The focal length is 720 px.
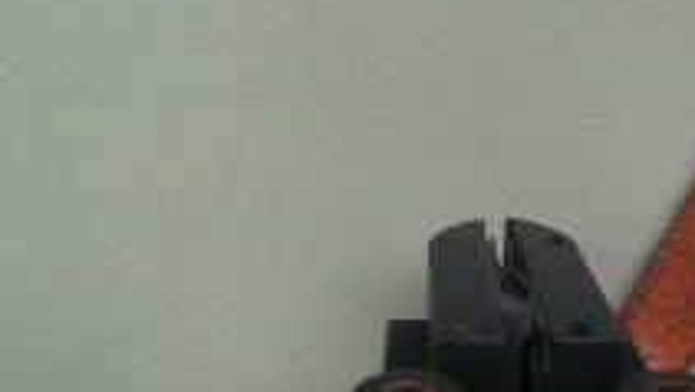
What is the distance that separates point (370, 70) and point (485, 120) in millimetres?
24

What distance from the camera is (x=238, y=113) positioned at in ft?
0.454

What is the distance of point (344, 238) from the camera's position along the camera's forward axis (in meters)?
0.125

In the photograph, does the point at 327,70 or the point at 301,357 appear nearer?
the point at 301,357

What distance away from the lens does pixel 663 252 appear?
4.43 inches

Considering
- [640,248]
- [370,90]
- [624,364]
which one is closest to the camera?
[624,364]

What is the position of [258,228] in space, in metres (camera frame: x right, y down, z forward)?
(-0.015, 0.006, 0.128)

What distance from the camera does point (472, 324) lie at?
0.243ft

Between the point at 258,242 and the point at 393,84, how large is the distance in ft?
0.129

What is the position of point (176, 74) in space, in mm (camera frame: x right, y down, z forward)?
(-32, -23, 144)

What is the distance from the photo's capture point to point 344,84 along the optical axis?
13.8cm

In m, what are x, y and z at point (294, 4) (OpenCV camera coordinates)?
(-0.010, -0.038, 0.147)

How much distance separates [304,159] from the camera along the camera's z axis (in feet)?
0.434

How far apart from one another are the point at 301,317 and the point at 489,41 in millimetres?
64

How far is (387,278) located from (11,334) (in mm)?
63

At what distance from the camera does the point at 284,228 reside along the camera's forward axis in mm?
127

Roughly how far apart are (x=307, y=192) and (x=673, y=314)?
6.5 cm

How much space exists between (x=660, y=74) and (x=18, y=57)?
4.90 inches

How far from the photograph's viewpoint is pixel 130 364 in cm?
12.0

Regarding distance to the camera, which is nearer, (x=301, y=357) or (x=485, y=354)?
(x=485, y=354)

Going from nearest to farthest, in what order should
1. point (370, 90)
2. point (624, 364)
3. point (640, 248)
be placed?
point (624, 364)
point (640, 248)
point (370, 90)

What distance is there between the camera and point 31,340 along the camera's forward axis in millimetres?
124

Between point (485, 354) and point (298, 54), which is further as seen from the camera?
point (298, 54)
